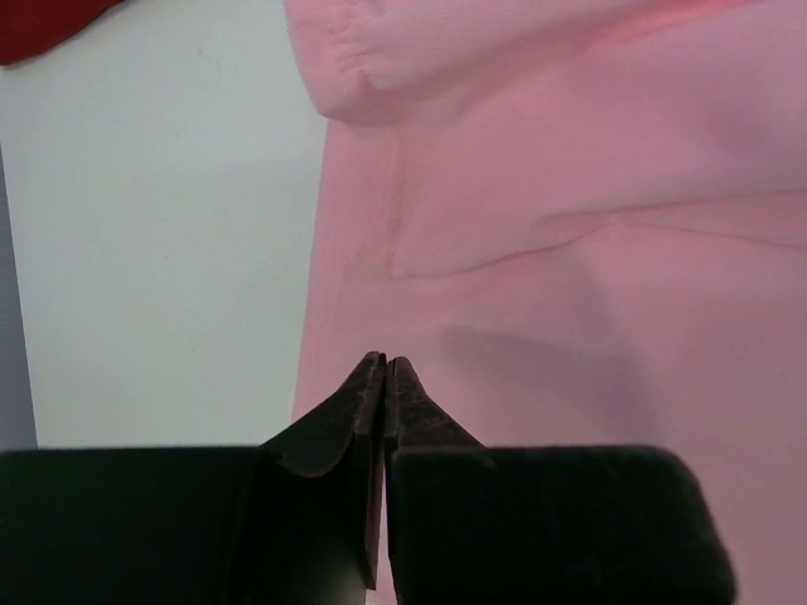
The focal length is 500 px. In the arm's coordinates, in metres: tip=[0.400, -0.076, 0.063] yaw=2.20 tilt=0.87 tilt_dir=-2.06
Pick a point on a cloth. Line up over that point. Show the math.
Cloth: at (561, 219)
Going straight down, the gripper lands at: (443, 338)
Gap right in the picture ~ 0.043 m
Gap up in the picture ~ 0.043 m
Picture right, in the arm's axes = (cos(yaw), sin(yaw)) = (cos(2.20), sin(2.20)) = (-0.589, 0.808)
Picture up, in the arm's axes = (-sin(yaw), cos(yaw)) = (-0.808, -0.589)
Move = gap right * picture right + gap up * picture up = 0.043 * (-0.589, 0.808) + 0.043 * (-0.808, -0.589) = (-0.060, 0.009) m
Target = tip + move = (0.400, -0.076) + (-0.060, 0.009) = (0.340, -0.067) m
Length of the move = sqrt((-0.060)**2 + 0.009**2) = 0.061 m
Lined up before moving (within 0.02 m)? 0.061 >= 0.02, so no
